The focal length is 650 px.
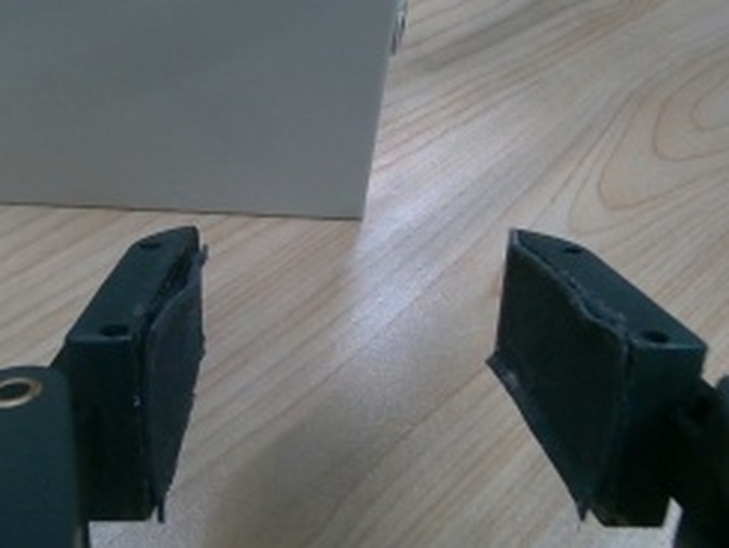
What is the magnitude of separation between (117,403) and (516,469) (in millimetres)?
84

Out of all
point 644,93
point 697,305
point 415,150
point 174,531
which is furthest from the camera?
point 644,93

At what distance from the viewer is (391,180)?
0.174 meters

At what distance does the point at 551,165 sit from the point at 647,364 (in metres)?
0.121

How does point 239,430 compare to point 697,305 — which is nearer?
point 239,430

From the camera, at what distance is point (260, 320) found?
0.141 meters

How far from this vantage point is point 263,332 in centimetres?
14.0

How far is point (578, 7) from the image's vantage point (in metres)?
0.242

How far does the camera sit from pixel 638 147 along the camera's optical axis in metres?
0.194

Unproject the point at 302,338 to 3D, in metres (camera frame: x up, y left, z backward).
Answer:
(-0.014, 0.014, -0.140)

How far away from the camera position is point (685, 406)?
0.075 metres

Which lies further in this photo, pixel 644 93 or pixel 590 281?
pixel 644 93

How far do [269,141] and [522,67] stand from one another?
10.5 centimetres

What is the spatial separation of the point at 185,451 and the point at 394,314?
2.12 inches

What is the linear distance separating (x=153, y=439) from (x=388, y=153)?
4.83 inches

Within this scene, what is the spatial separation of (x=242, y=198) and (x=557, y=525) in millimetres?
97

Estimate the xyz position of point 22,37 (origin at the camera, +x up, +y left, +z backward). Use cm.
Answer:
(5.0, 7.3, -12.8)

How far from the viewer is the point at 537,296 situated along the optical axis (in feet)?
0.302

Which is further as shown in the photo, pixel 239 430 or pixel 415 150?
pixel 415 150

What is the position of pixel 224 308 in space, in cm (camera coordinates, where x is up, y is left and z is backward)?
(-0.8, 3.1, -14.2)

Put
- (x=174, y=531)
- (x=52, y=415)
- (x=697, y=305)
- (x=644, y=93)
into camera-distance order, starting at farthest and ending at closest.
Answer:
1. (x=644, y=93)
2. (x=697, y=305)
3. (x=174, y=531)
4. (x=52, y=415)

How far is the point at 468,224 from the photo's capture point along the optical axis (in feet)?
0.547

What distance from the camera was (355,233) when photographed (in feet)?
0.526
